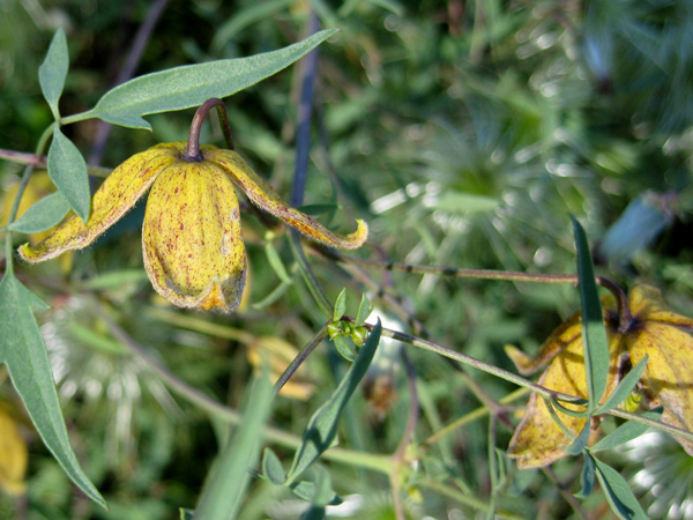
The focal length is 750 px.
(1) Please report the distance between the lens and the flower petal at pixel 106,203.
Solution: 9.9 cm
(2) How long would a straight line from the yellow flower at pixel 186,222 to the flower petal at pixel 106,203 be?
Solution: 1.2 cm
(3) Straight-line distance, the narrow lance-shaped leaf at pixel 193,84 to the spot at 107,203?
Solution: 1.9 cm
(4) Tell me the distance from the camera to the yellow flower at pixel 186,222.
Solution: 9.6 cm
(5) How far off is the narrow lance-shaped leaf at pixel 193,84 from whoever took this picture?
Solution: 9.7 cm
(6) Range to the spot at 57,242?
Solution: 9.9 cm
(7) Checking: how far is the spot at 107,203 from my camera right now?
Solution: 9.9 cm
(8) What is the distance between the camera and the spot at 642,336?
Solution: 10.7 cm
